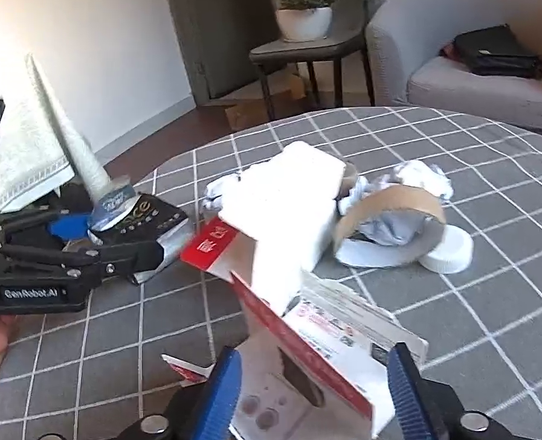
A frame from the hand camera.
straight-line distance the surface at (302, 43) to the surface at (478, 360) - 140.5 centimeters.
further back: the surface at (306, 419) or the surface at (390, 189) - The surface at (390, 189).
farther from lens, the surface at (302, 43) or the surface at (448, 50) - The surface at (302, 43).
